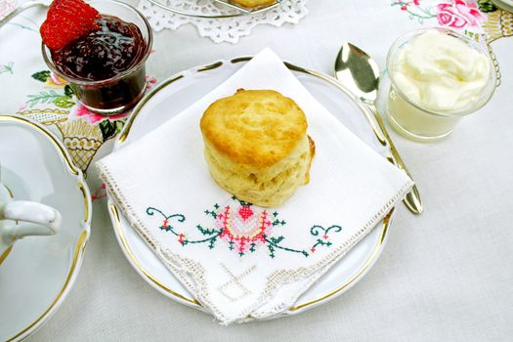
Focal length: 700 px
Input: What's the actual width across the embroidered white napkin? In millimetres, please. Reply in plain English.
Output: I'd estimate 166 mm.
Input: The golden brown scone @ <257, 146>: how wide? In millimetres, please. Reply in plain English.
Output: I'd say 62 mm.
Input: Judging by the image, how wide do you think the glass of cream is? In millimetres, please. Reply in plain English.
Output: 65 mm, roughly.
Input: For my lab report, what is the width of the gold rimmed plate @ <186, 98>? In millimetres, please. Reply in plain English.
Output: It measures about 175 mm.
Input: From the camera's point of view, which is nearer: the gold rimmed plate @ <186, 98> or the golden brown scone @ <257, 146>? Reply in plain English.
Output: the golden brown scone
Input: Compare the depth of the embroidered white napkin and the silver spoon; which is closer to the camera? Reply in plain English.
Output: The nearer one is the embroidered white napkin.
